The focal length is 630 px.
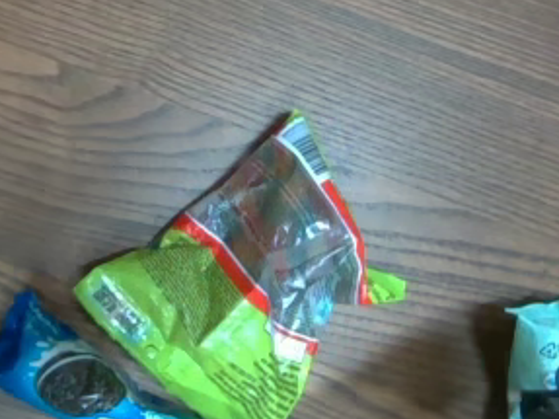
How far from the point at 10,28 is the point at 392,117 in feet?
0.777

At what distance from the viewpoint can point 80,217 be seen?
0.362 meters

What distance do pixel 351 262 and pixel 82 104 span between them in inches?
7.08

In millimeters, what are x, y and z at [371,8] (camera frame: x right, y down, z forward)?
(54, -123, 404)

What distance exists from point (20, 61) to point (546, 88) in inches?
12.79

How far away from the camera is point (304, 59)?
1.294ft

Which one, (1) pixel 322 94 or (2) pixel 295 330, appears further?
(1) pixel 322 94

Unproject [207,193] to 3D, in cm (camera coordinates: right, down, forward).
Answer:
(-4.4, -0.9, 37.8)

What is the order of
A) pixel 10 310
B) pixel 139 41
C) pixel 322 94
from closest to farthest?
1. pixel 10 310
2. pixel 139 41
3. pixel 322 94

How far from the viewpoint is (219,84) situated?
0.382 meters

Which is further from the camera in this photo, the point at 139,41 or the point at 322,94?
the point at 322,94

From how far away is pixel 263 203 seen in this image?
35.4 cm

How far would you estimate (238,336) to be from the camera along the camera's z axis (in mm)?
344

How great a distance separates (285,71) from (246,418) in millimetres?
206

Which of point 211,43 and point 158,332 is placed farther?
point 211,43

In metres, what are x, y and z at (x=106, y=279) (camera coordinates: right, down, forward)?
(-0.096, 0.039, 0.340)

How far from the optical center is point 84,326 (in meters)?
0.361

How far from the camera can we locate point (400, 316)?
405 mm

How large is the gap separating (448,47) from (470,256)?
0.425ft

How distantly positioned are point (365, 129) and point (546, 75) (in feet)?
0.399

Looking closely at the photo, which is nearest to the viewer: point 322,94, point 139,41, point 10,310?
point 10,310

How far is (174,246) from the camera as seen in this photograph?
0.351 m

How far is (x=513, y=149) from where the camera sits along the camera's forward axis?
0.423 meters
